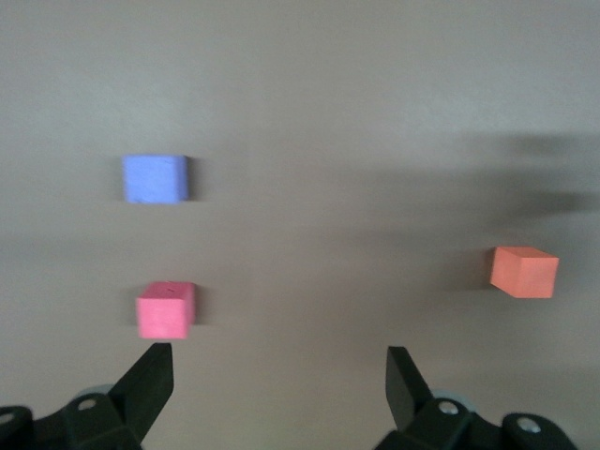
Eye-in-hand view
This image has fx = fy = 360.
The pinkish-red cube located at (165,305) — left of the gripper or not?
yes
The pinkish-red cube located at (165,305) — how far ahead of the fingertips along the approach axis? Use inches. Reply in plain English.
I'd say 12.4 inches.
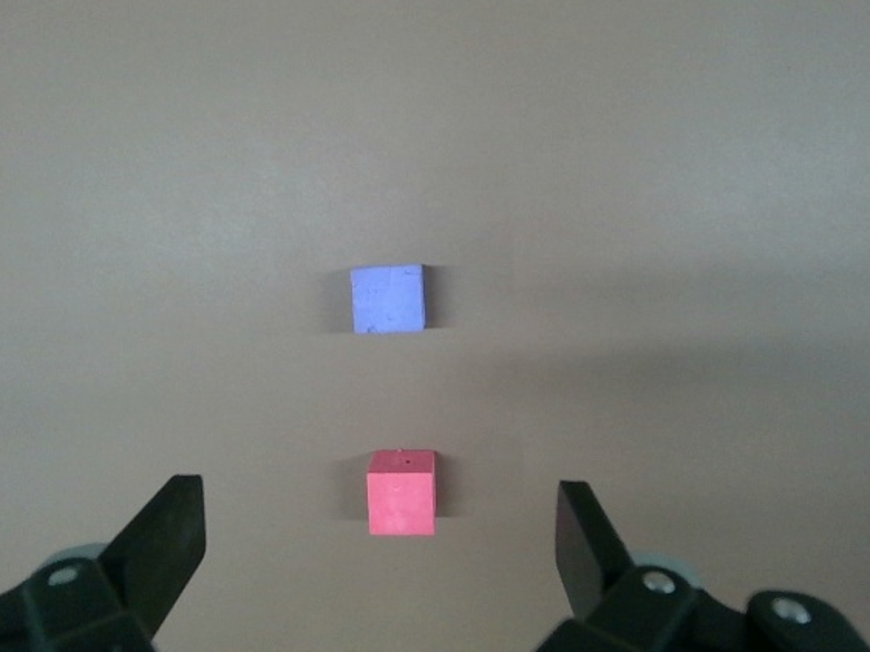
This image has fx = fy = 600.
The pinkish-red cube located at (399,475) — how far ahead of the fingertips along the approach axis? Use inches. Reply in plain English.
I'd say 14.4 inches.
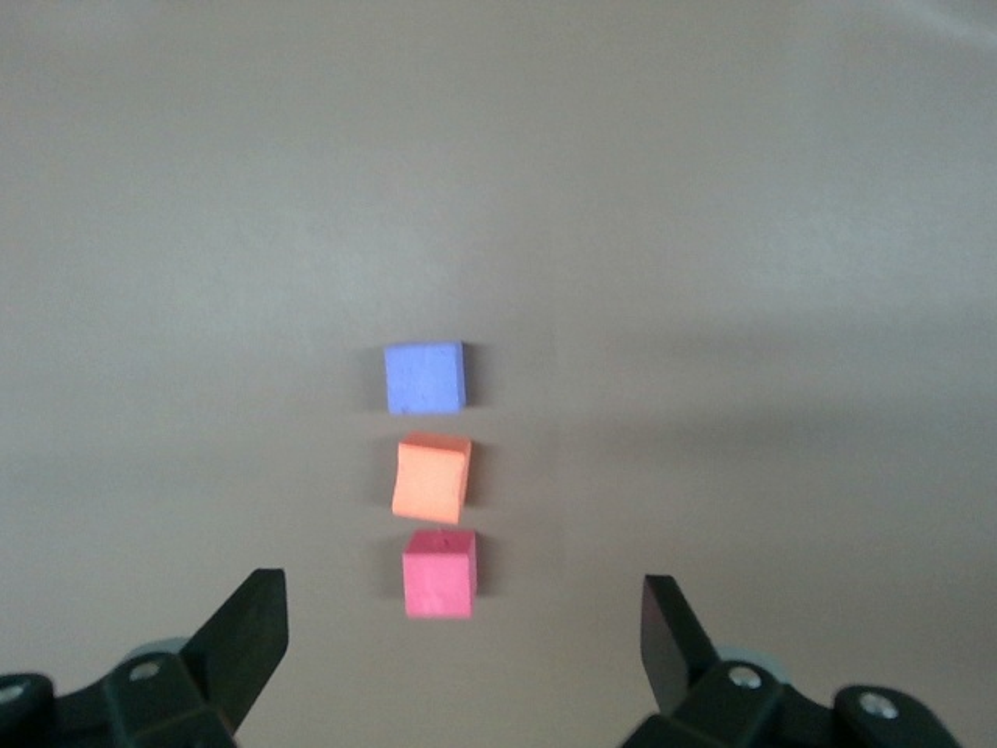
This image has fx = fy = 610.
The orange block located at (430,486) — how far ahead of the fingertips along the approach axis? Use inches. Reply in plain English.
I'd say 14.5 inches.
